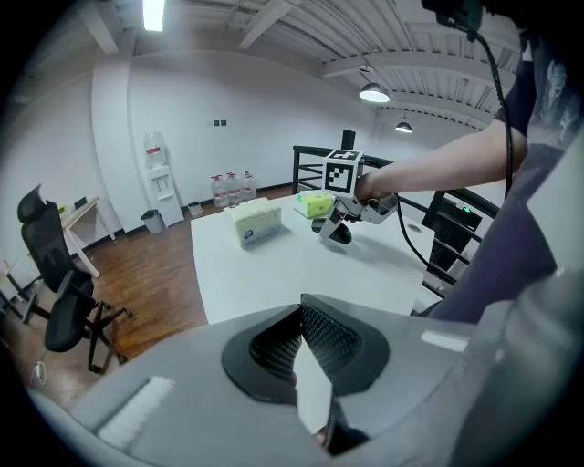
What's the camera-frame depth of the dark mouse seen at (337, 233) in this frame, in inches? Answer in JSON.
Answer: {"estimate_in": 13.1}
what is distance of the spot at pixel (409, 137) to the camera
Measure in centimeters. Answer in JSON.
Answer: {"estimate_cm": 276.7}
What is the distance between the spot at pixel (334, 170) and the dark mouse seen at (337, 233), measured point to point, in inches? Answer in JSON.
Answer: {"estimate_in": 6.2}
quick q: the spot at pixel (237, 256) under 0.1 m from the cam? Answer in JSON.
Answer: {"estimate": false}
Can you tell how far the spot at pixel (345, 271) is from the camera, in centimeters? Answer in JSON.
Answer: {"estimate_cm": 29.6}
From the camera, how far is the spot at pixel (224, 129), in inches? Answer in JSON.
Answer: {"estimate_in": 71.1}
